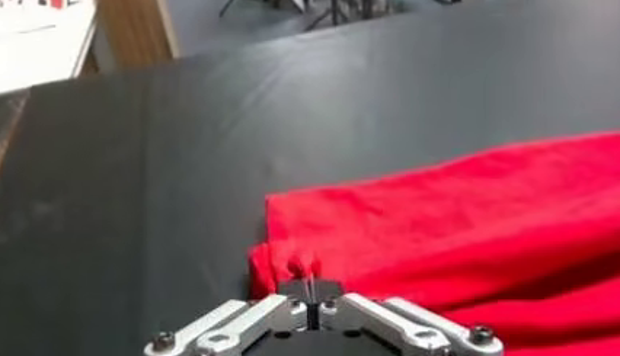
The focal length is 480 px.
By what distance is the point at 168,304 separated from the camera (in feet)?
0.93

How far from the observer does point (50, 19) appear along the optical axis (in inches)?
30.79

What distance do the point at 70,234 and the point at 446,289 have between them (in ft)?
0.86

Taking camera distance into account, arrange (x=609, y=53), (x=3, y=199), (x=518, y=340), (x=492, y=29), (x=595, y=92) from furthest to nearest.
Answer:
(x=492, y=29) → (x=609, y=53) → (x=595, y=92) → (x=3, y=199) → (x=518, y=340)

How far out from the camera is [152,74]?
1.807 ft

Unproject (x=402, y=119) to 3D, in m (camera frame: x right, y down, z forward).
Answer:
(0.081, -0.051, 0.424)

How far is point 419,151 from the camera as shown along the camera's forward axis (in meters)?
0.38

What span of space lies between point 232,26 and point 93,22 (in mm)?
2305

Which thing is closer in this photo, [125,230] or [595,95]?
[125,230]

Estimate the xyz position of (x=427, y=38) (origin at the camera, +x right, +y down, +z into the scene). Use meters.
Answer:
(0.135, -0.162, 0.559)

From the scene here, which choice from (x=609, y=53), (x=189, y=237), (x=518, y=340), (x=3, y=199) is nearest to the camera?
(x=518, y=340)

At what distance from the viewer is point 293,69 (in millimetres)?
526

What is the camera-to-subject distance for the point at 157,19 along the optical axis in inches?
38.17

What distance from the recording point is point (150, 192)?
0.37 metres

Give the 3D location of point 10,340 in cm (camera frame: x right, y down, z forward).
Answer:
(-17.4, 9.5, 26.9)

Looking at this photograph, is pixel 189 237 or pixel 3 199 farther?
pixel 3 199

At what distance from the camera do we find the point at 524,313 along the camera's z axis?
25.7 centimetres

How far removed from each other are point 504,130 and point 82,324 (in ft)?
1.12

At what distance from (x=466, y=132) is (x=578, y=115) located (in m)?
0.10

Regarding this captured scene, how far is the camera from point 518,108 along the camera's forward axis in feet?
1.38

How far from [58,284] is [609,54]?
0.53 m

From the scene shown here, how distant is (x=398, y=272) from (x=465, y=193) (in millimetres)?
84
